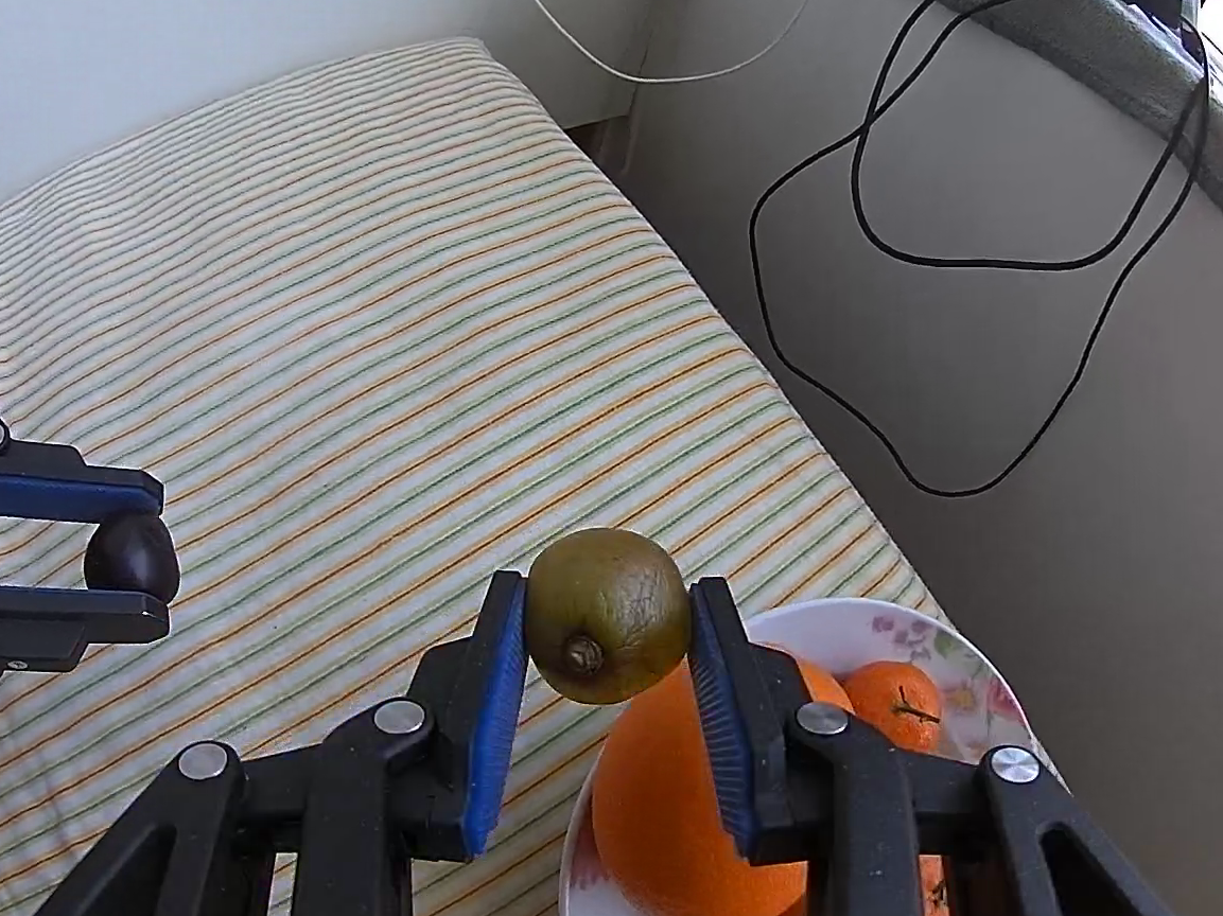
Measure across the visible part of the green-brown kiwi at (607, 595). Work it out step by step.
Real span ≈ 3.3 cm
Endpoints: (607, 528), (607, 704)
Span in the image = 704 − 528 = 176 px
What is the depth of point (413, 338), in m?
0.25
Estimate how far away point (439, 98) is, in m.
0.32
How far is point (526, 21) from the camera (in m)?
0.39
